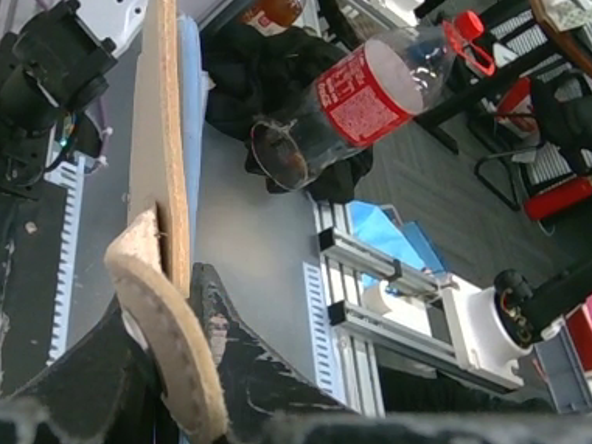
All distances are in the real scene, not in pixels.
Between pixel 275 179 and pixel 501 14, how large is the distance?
3.409 m

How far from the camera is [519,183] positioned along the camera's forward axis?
4471 mm

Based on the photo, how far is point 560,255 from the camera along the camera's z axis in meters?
4.385

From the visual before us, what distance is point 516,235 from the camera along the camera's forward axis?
404.0 cm

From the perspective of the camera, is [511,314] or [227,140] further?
[511,314]

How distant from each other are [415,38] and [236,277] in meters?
0.347

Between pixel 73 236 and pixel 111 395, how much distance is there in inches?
23.50

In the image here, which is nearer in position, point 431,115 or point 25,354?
point 25,354

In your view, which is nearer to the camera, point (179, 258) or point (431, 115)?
point (179, 258)

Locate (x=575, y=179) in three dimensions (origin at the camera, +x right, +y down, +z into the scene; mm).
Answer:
(1608, -259, 4251)

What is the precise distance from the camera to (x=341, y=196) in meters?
1.008

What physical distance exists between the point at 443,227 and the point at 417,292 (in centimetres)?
230.5

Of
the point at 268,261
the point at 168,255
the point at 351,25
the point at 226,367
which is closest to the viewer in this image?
the point at 226,367

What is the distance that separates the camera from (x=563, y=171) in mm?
4375

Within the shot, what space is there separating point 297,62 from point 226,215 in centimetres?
26.7

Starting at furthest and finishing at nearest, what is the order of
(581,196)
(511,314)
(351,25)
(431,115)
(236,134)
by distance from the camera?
(581,196)
(431,115)
(351,25)
(511,314)
(236,134)

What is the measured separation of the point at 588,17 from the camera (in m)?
3.252

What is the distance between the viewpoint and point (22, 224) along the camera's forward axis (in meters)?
0.599

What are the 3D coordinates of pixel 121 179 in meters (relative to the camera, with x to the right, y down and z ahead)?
(-0.194, -0.047, 0.725)

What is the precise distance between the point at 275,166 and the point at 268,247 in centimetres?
11.2

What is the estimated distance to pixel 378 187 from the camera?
3021 mm

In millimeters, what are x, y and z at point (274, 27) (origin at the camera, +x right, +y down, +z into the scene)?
(-34, -286, 981)

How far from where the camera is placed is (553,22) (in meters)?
3.222
